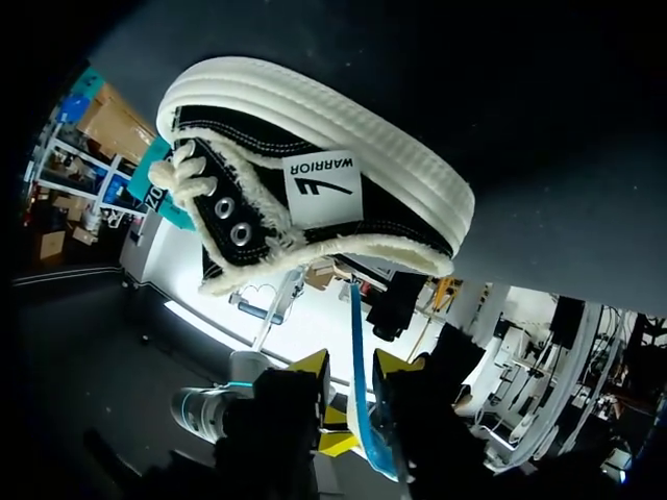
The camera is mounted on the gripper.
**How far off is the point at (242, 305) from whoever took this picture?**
It's roughly 162.7 cm from the lens.

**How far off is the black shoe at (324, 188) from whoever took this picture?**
It's roughly 9.7 cm from the lens.

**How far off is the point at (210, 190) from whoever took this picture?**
It's roughly 9.5 cm from the lens.

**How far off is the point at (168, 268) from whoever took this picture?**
It's roughly 255.0 cm from the lens.

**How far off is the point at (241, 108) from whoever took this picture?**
It's roughly 8.3 cm from the lens.

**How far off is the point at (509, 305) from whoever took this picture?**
It's roughly 261.0 cm from the lens.

